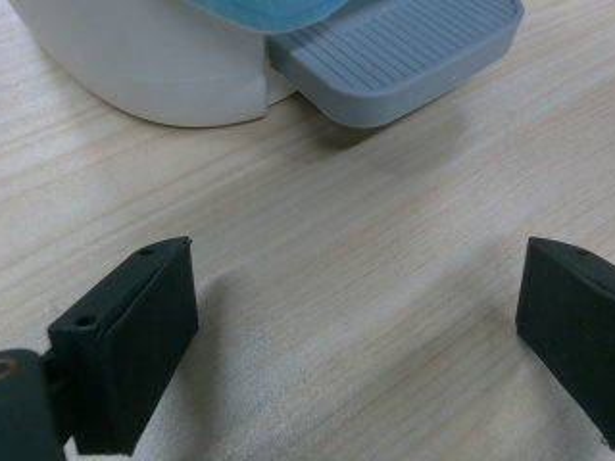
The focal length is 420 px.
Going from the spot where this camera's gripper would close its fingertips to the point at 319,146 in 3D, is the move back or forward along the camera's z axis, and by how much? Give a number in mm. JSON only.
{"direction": "forward", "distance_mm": 30}

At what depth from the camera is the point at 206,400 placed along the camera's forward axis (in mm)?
104

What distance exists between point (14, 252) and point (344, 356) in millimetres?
99

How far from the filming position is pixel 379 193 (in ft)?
0.435

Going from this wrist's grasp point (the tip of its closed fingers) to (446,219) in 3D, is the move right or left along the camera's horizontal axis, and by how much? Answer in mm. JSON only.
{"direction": "right", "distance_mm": 28}

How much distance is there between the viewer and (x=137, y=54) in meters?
0.120

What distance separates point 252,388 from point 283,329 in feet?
0.055

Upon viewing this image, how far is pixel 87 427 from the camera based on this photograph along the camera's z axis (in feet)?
0.214

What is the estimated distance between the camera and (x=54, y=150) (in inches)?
5.54

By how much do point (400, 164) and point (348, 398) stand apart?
7.6 centimetres

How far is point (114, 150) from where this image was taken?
0.461 ft

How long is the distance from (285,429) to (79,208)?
8.9 cm

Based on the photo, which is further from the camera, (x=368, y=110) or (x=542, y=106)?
(x=542, y=106)

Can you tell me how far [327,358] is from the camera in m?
0.109

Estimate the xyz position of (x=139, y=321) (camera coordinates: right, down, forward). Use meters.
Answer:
(-0.028, 0.015, 0.071)

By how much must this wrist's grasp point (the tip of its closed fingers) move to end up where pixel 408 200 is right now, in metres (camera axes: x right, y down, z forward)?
(0.017, -0.016, 0.019)

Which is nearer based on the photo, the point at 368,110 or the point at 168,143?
the point at 368,110

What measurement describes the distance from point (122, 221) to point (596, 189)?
0.154m

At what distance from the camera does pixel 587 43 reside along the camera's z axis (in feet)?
0.563

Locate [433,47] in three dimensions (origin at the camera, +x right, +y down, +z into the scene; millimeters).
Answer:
(35, -51, 115)

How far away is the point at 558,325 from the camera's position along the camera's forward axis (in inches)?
3.09

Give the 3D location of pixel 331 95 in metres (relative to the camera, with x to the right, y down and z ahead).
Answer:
(0.006, -0.036, 0.110)

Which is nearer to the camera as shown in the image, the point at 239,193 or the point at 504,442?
the point at 504,442

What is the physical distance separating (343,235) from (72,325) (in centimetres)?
7.9

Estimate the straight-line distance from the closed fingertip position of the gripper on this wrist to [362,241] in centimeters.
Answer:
1.3
